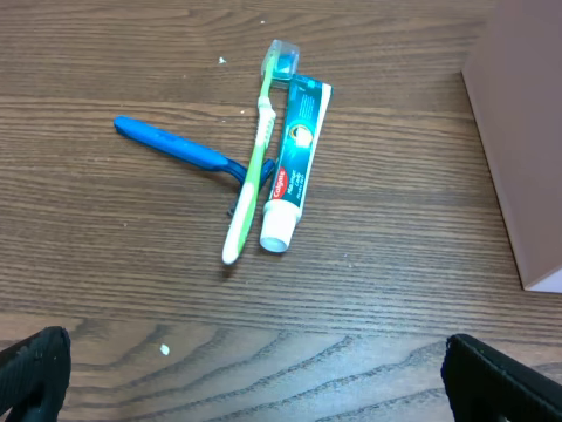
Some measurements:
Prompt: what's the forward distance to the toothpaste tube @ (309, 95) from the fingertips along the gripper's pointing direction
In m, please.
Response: 0.199 metres

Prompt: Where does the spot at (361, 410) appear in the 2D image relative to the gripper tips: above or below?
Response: Below

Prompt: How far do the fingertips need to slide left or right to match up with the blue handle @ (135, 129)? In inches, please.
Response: Left 3.2 inches

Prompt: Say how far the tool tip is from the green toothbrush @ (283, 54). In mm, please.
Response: 252 millimetres

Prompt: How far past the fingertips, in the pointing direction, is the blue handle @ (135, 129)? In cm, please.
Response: 17.5 centimetres

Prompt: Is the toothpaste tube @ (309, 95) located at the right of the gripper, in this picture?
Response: Yes

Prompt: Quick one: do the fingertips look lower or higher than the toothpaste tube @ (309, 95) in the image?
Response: Lower

